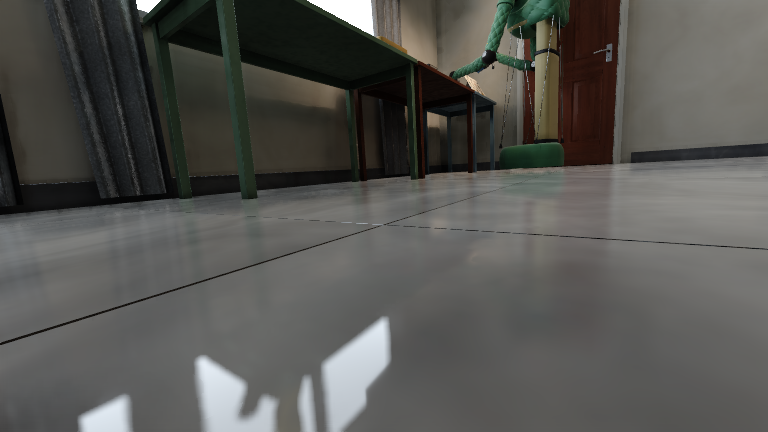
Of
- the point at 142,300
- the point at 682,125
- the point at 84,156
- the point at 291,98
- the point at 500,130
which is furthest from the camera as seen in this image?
the point at 500,130

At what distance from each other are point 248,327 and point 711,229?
372 millimetres

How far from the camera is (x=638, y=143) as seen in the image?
2791mm

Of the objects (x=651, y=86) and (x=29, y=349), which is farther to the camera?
(x=651, y=86)

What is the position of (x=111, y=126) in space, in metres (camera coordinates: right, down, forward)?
(-1.104, -0.363, 1.223)

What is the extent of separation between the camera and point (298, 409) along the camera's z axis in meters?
0.089

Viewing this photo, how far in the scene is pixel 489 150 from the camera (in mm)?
3563

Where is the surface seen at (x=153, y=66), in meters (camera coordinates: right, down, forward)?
(-1.061, -0.688, 1.390)

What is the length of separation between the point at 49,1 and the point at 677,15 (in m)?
4.021

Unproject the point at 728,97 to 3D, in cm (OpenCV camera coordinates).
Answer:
(277.7, -95.5, 243.3)

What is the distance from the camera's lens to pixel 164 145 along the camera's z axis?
137.8 cm

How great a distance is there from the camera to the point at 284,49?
1.587 meters

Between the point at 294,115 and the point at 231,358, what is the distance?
2.127 m

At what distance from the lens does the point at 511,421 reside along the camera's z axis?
0.264 ft

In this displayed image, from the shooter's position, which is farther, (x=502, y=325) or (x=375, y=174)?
(x=375, y=174)

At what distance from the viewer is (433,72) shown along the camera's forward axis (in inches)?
83.59

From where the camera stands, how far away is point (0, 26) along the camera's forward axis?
3.393ft

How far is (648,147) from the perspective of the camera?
2755 mm

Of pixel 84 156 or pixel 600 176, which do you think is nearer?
pixel 600 176

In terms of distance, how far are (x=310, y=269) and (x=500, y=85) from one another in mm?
3758

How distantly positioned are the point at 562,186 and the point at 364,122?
2.098m

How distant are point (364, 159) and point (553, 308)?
230.1cm

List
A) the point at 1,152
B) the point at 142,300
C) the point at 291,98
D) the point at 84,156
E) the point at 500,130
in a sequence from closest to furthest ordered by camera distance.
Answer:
the point at 142,300 → the point at 1,152 → the point at 84,156 → the point at 291,98 → the point at 500,130
